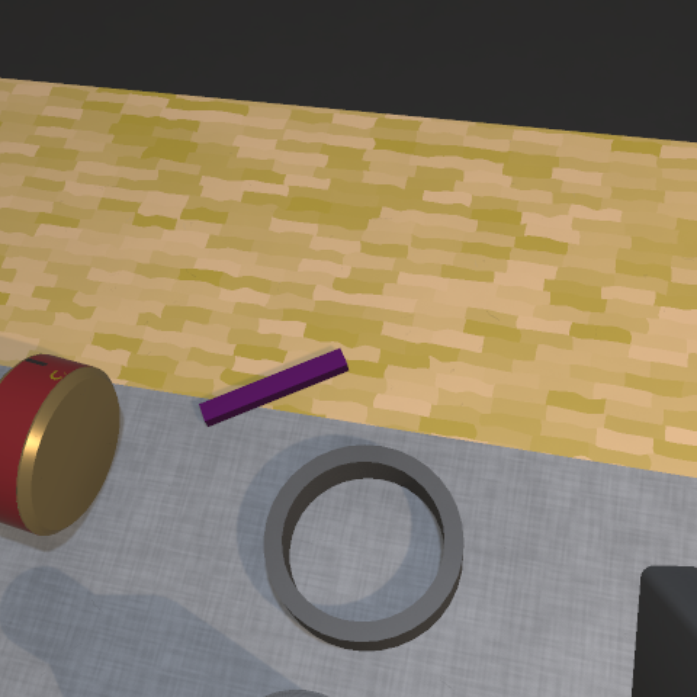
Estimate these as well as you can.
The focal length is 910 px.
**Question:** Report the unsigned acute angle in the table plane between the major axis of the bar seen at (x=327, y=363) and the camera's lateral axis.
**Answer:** ~22 degrees.

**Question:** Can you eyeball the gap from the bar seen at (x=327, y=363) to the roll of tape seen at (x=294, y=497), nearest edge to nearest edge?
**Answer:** ~4.9 cm.

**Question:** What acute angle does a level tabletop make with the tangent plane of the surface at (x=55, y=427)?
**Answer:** ~90 degrees.

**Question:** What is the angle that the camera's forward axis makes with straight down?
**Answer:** ~28 degrees.

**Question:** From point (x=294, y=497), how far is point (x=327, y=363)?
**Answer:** ~8.2 cm.

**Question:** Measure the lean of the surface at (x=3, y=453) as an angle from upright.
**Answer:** ~63 degrees.

